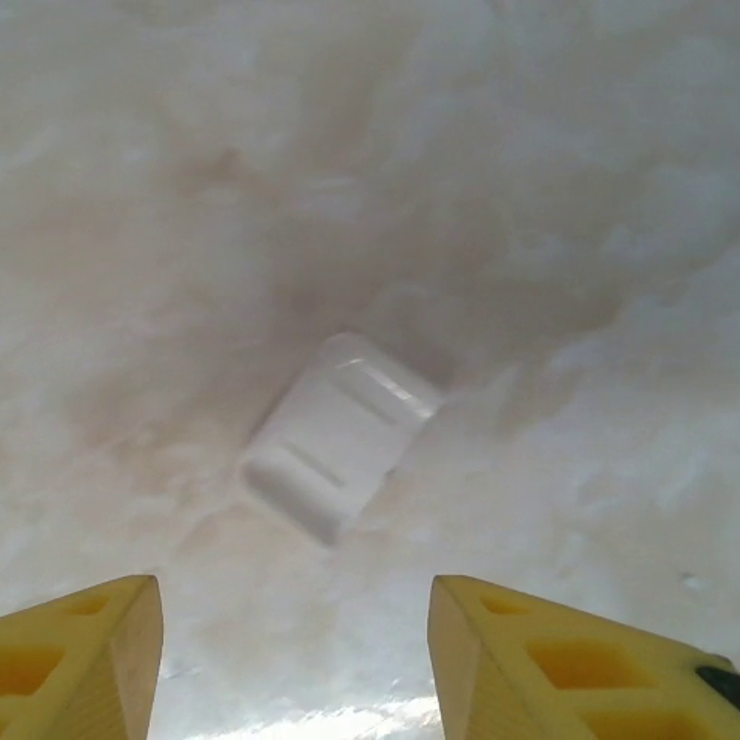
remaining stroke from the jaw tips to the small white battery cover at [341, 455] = 3 inches.
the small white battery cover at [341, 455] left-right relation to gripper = Right.
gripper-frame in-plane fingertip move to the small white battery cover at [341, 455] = Right by 1 inch, down by 1 inch.
